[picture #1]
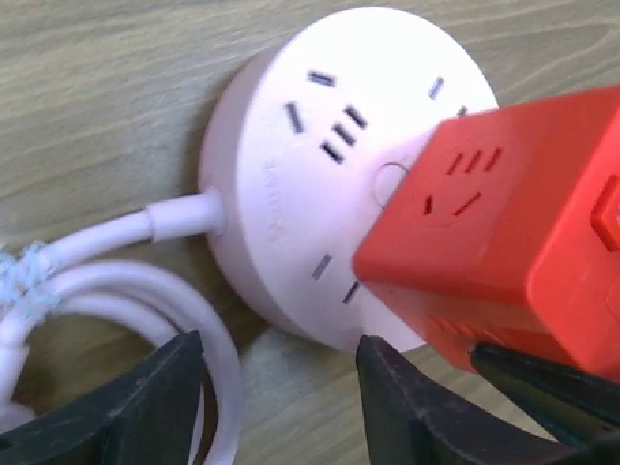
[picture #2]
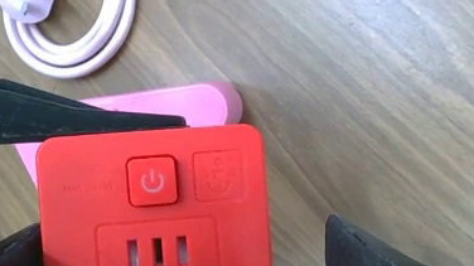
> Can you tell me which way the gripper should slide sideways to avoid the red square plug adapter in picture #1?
left
